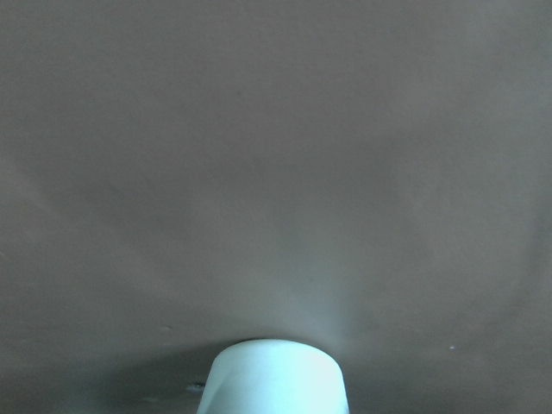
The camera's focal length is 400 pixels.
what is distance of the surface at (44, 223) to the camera approximately 12.1 cm
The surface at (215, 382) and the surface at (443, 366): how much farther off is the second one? approximately 2.5 cm
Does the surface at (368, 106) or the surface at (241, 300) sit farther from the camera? the surface at (241, 300)
